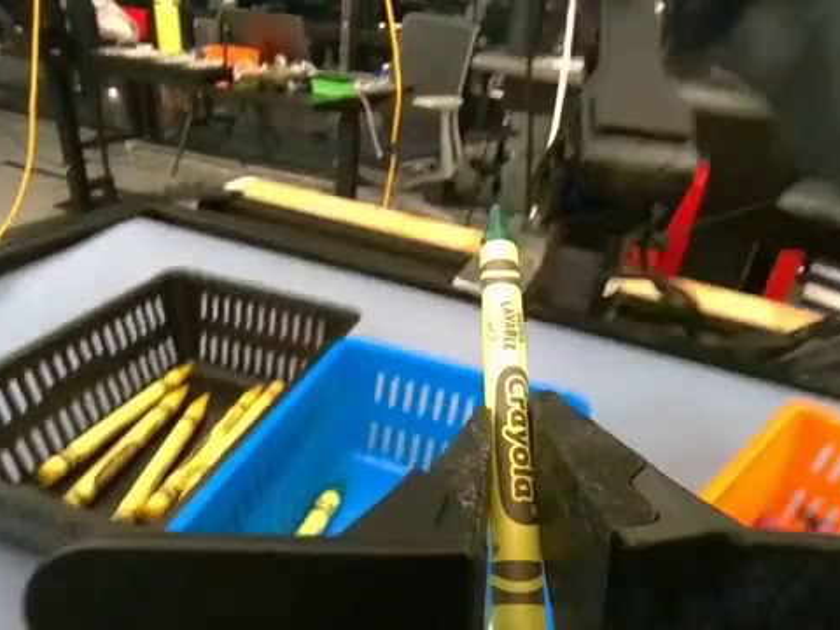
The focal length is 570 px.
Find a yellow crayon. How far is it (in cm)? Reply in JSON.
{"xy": [93, 438], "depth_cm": 24.7}
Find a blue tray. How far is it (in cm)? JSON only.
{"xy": [366, 422], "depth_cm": 26.3}
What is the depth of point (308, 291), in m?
0.400
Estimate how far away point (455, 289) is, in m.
0.407
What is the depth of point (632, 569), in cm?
4.9
